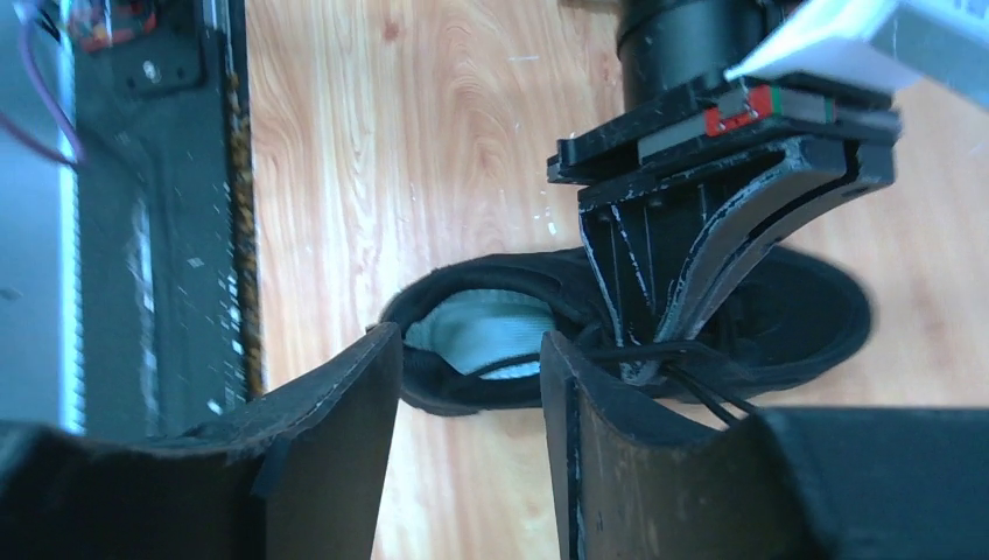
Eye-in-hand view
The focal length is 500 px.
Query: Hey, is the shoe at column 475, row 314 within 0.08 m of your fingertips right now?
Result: No
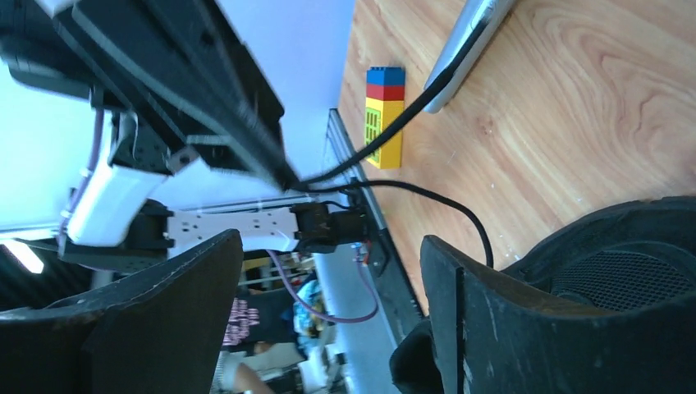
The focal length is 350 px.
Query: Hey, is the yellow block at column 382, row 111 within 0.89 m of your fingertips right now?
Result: Yes
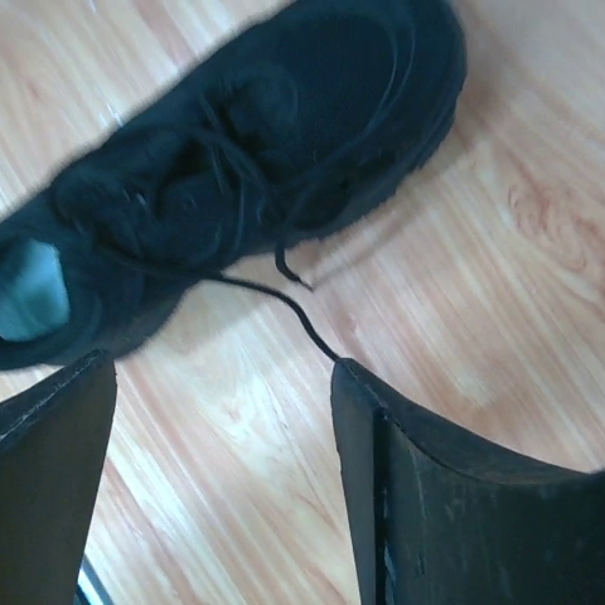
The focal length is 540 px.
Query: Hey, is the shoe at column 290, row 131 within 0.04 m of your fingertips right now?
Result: No
